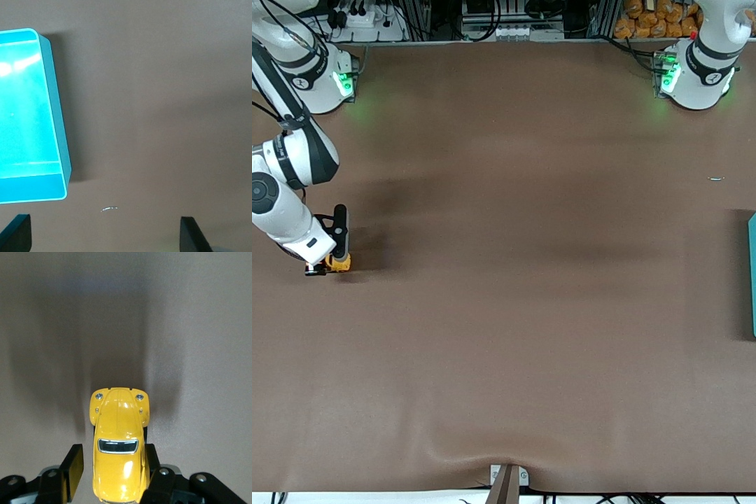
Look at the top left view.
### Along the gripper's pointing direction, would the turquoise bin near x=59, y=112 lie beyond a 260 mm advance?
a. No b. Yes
b

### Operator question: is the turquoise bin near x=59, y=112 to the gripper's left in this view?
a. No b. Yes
b

